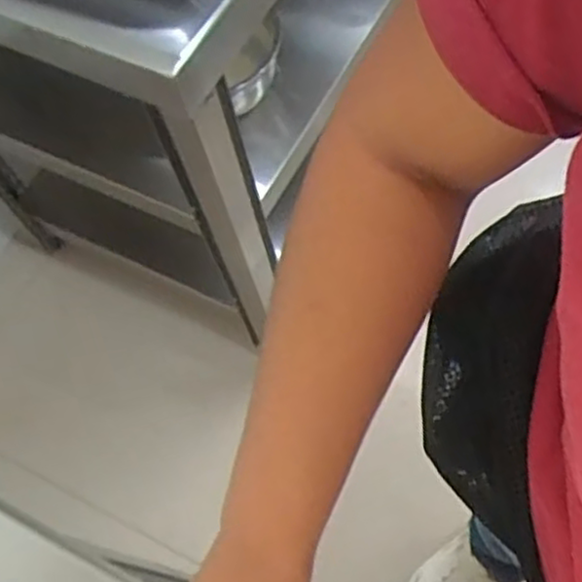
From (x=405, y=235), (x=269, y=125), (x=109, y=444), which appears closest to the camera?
(x=405, y=235)

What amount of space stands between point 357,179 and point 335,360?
0.08 metres

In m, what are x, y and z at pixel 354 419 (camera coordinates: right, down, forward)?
(0.030, 0.059, 0.342)

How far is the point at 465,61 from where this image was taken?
0.23 m

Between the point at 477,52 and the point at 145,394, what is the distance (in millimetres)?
1208

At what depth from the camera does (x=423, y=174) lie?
307 mm

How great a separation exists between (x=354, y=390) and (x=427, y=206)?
91mm

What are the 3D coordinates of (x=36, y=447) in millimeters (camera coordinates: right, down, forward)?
(-444, 272, 1357)

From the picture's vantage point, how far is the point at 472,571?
3.488 feet

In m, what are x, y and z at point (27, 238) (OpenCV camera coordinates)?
(-0.490, -0.102, 1.418)

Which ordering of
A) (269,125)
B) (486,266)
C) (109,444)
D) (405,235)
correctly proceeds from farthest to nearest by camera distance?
1. (109,444)
2. (269,125)
3. (486,266)
4. (405,235)

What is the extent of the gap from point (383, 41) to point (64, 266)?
1.23 metres

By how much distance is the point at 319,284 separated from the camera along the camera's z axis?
1.049 ft

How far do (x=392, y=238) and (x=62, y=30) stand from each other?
44.2cm

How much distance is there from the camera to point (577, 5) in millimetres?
191

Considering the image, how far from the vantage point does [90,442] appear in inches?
53.72

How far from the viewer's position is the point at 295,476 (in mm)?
340

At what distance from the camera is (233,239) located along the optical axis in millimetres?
906

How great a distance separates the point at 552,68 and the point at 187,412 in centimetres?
119.1

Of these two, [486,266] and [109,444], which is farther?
[109,444]

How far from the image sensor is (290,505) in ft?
1.11
